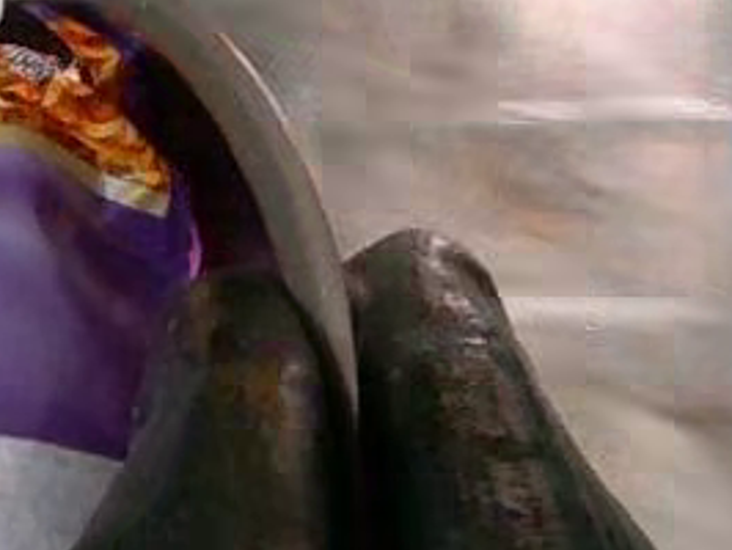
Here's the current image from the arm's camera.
measured depth of the round metal bowl at 262,130 - 4 inches
camera-to-point at 692,468 distance - 35 inches
the point at 458,281 compared to the point at 45,119, nearer - the point at 458,281
lens-to-point at 251,317 distance - 3 inches
distance from camera to the point at 488,378 - 3 inches
farther item, the point at 160,397 vs the point at 50,356 - the point at 50,356
the round metal bowl at 262,130 / the point at 692,468 distance - 33 inches
